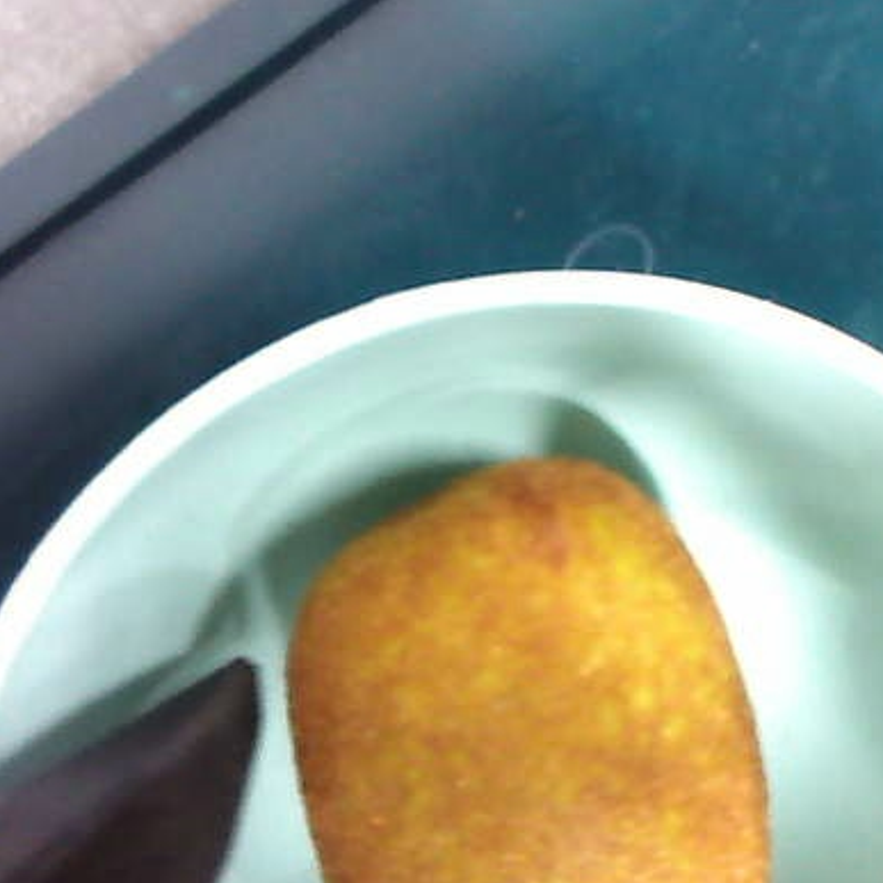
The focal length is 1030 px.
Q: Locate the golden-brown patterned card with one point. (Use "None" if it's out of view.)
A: None
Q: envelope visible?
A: no
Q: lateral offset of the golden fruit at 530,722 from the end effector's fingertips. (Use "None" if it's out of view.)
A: left: 0.3 inches
